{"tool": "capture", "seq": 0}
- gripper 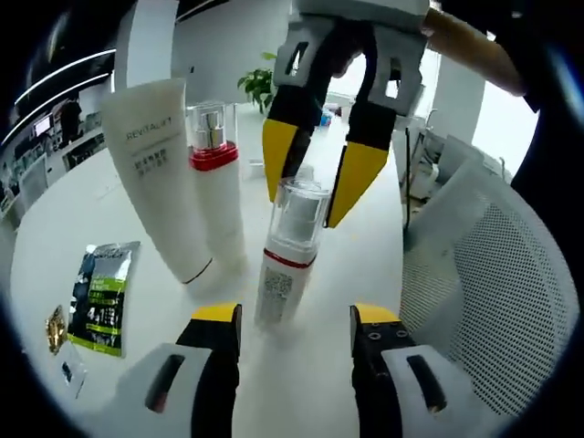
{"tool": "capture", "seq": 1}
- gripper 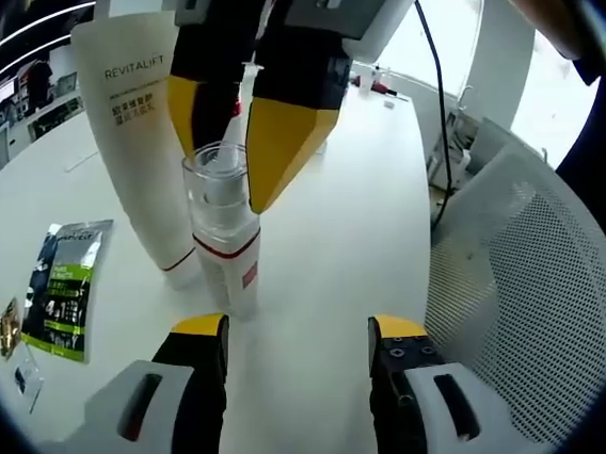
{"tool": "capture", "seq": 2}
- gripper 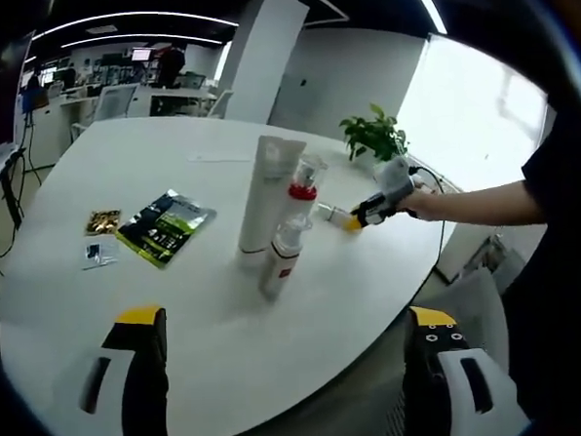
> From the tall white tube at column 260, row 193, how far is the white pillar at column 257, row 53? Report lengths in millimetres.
3051
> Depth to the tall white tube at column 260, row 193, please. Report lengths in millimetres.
224
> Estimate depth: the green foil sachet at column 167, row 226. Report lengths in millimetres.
293
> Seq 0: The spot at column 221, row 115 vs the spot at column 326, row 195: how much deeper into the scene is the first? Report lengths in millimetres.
24
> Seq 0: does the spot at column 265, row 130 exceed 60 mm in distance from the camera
Yes
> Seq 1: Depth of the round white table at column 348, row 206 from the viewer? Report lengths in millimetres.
269
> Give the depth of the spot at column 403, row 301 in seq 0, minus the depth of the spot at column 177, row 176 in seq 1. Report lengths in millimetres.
80
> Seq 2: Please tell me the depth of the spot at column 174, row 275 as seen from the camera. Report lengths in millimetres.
235
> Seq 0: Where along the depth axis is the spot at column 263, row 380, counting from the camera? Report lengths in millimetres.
116
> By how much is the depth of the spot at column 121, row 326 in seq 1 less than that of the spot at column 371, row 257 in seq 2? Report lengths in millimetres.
292
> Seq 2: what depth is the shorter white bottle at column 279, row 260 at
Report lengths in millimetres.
224
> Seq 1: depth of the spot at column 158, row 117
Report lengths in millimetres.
83
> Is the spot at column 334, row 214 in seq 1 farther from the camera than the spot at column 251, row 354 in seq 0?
Yes
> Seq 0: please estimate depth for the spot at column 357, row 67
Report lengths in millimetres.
1663
